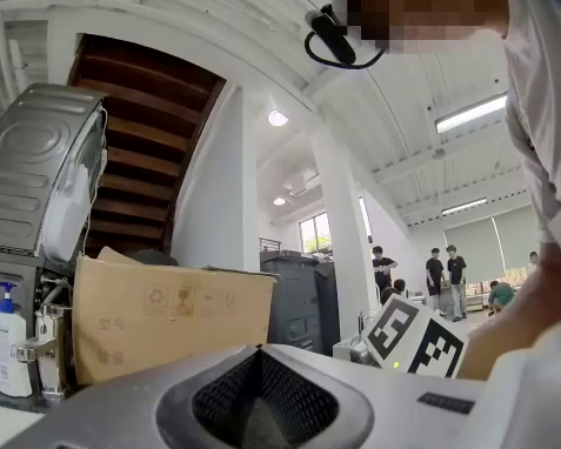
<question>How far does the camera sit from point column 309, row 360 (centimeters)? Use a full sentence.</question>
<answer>Point column 309, row 360 has a depth from the camera of 7.4 cm.</answer>
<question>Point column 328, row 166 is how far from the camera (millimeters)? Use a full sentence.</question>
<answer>Point column 328, row 166 lies at roughly 1695 mm from the camera.</answer>
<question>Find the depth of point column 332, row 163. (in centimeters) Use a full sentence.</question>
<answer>Point column 332, row 163 sits 167.2 cm from the camera.</answer>
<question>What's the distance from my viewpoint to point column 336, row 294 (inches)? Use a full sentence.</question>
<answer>The distance between the lens and point column 336, row 294 is 56.1 in.</answer>
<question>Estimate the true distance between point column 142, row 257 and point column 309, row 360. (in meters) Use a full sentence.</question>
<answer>A string stretched from point column 142, row 257 to point column 309, row 360 would measure 1.418 m.</answer>
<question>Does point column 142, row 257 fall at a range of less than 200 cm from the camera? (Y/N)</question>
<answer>Y</answer>
